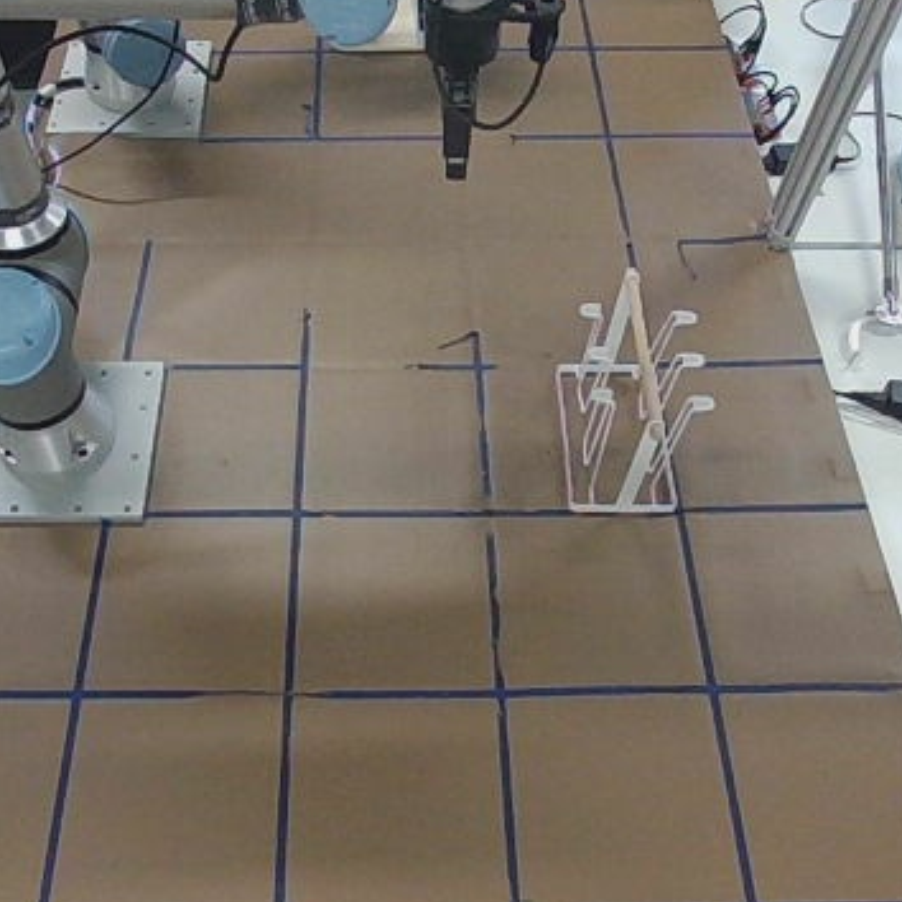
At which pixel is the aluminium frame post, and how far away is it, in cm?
(829, 115), 121.4 cm
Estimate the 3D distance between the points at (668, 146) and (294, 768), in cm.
116.2
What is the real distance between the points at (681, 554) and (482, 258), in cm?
55.2
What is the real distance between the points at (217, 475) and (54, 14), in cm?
58.0
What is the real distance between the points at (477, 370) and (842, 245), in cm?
69.0
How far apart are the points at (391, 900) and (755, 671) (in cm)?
48.2
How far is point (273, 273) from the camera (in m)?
1.390
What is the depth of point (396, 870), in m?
0.968
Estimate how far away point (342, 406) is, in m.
1.266
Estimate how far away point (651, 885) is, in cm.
95.5
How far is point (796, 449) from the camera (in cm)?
122.1
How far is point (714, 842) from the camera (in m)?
0.977
